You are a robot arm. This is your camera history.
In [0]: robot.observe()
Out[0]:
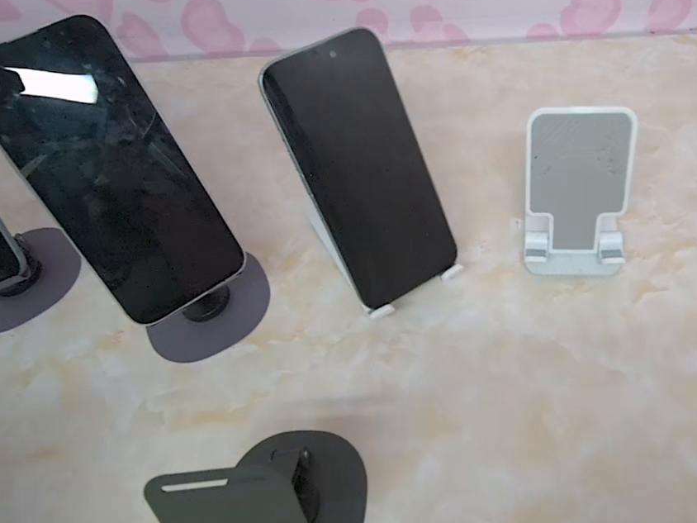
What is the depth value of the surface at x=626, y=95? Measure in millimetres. about 444 mm
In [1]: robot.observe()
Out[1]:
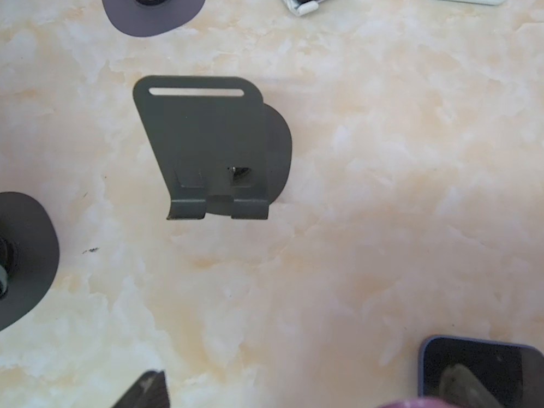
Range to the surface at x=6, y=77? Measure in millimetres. about 288 mm
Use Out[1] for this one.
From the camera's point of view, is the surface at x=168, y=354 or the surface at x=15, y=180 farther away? the surface at x=15, y=180
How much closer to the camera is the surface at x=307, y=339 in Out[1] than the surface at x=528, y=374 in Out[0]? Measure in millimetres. 108 mm
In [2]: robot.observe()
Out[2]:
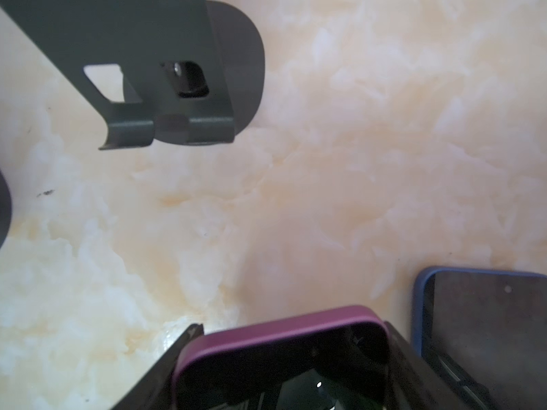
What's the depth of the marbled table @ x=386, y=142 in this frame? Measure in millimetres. about 127 mm
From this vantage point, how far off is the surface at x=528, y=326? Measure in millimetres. about 105 mm
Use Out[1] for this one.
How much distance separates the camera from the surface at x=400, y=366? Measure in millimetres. about 211 mm
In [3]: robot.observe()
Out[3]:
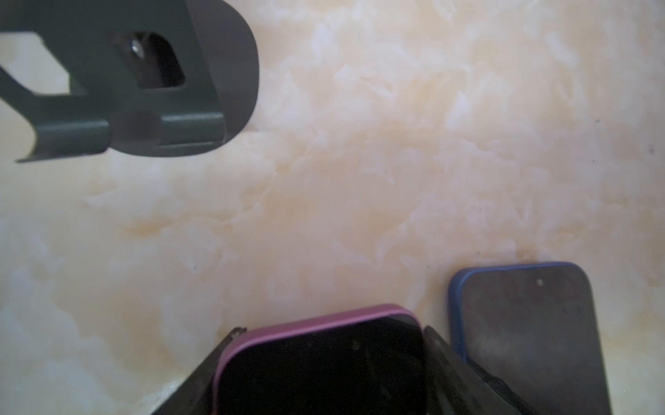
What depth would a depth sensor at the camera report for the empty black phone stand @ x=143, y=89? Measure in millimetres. about 78 mm
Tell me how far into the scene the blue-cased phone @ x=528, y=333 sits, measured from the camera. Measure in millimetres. about 105 mm
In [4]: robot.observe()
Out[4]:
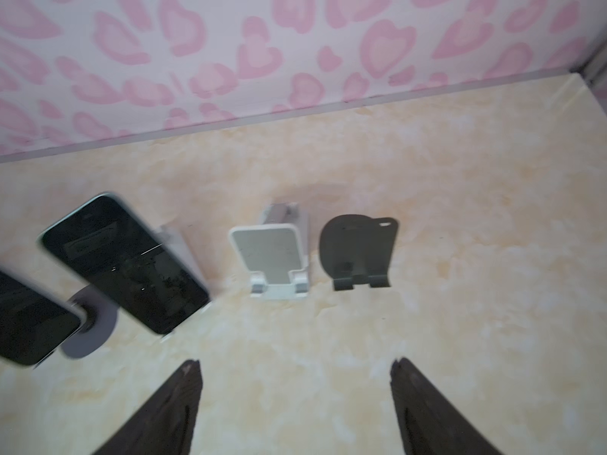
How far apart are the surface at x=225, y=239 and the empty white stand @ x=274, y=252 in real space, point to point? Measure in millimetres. about 116 mm
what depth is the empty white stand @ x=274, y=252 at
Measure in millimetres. about 248 mm
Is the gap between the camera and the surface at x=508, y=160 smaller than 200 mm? no
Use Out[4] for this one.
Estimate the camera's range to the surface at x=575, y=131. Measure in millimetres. about 340 mm
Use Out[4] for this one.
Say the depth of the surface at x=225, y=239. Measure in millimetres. about 336 mm
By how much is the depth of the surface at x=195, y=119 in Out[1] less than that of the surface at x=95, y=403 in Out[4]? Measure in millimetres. 113 mm
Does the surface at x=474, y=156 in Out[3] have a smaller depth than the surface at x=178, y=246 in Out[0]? yes
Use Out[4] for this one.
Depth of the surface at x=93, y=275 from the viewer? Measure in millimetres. about 223 mm
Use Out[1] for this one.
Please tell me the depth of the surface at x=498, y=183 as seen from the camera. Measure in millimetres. about 237 mm
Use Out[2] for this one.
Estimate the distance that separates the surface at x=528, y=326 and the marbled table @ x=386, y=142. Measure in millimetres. about 109 mm
